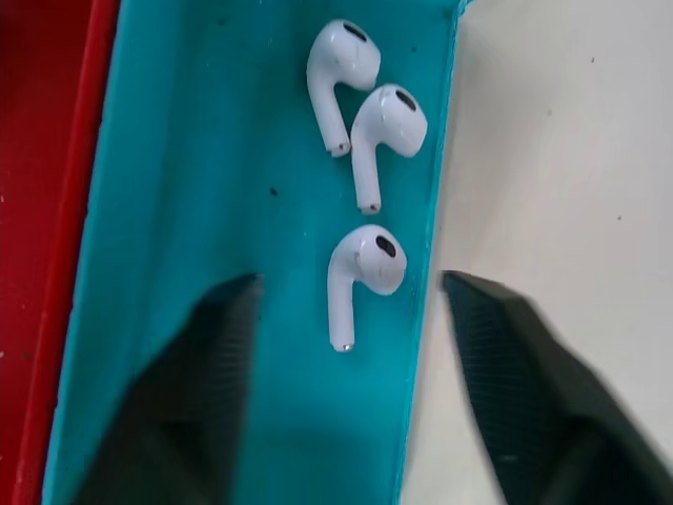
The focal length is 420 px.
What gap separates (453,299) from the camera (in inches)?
4.09

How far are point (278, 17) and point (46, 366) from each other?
4.19 inches

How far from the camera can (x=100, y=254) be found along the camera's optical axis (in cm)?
8.3

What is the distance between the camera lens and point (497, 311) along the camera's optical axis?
2.99 inches

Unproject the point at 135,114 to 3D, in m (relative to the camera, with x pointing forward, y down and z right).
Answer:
(0.087, -0.029, -0.042)

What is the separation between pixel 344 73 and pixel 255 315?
2.80 inches

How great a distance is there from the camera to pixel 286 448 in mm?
115

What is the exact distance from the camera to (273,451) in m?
0.113

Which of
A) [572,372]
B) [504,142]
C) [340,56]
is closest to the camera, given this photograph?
[572,372]

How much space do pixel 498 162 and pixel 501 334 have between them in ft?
0.289

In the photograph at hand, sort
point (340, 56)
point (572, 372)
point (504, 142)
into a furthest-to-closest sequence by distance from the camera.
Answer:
point (504, 142), point (340, 56), point (572, 372)

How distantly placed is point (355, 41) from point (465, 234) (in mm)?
70

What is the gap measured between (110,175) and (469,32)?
127 millimetres

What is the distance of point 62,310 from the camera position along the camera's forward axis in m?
0.081

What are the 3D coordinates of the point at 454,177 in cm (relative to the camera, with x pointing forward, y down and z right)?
(14.2, -2.5, 4.3)

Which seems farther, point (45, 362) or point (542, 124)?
point (542, 124)

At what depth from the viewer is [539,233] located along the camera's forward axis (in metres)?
0.145

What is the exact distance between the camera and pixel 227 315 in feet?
0.263

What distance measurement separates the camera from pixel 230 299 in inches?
3.38

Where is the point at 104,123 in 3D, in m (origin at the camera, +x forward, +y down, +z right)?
(0.083, -0.026, -0.046)

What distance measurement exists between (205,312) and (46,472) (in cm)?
4.6

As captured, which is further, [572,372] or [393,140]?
[393,140]
